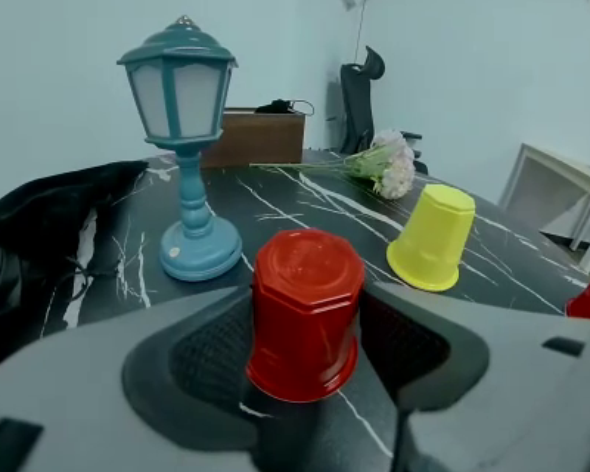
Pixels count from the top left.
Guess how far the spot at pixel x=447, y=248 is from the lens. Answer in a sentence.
The spot at pixel x=447, y=248 has a depth from the camera of 16.7 cm.
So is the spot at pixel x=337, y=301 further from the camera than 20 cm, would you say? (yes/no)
no
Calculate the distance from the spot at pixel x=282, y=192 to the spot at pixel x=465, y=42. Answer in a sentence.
The spot at pixel x=282, y=192 and the spot at pixel x=465, y=42 are 168.2 cm apart.
